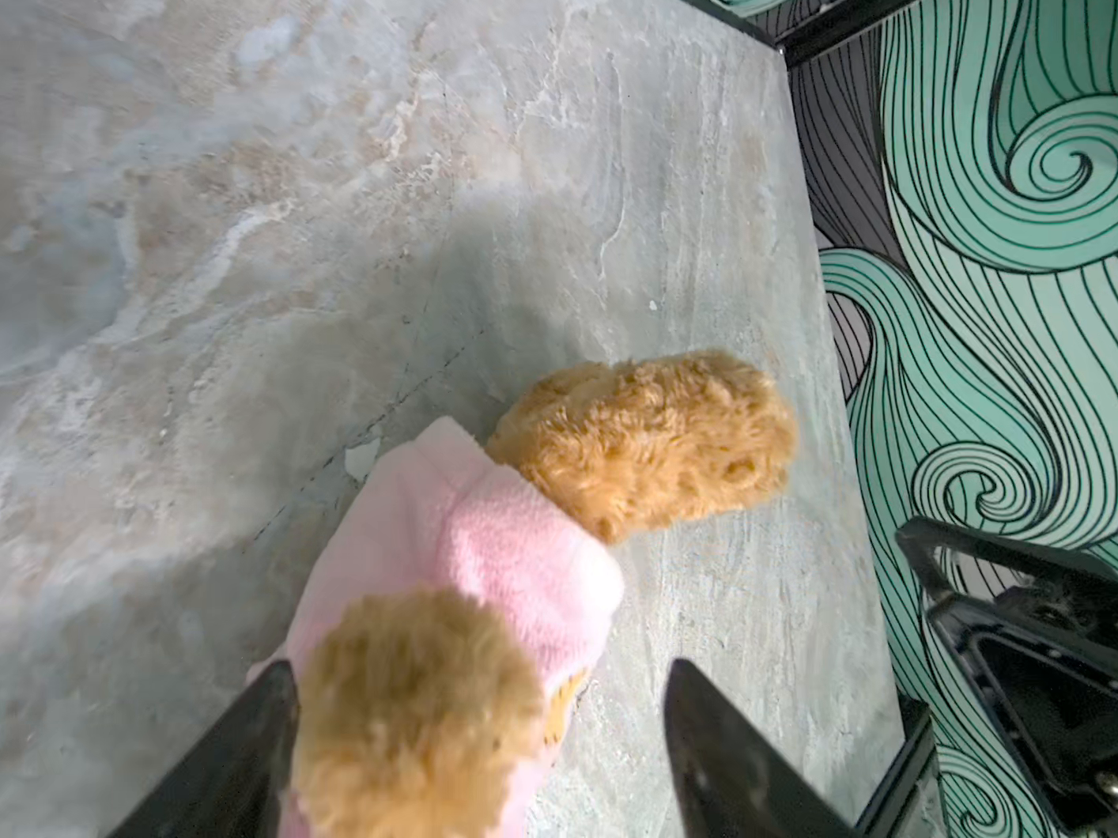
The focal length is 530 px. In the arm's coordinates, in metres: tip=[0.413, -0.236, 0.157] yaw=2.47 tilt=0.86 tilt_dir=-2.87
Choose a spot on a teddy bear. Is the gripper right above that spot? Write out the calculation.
Teddy bear: at (479, 559)
Where the gripper would land: (263, 577)
Gap right in the image ≈ 0.039 m
Gap up in the image ≈ 0.012 m
Image right, in the arm's axes = (cos(yaw), sin(yaw)) = (cos(2.47), sin(2.47)) = (-0.783, 0.622)
Image up, in the arm's axes = (-sin(yaw), cos(yaw)) = (-0.622, -0.783)
Move = gap right · image right + gap up · image up = 0.039 · (-0.783, 0.622) + 0.012 · (-0.622, -0.783) = (-0.038, 0.015) m
Goal = tip + move = (0.413, -0.236) + (-0.038, 0.015) = (0.375, -0.221) m
Length of the move = √((-0.038)² + 0.015²) = 0.041 m
Lined up (within 0.02 m)? 0.041 ≥ 0.02, so no
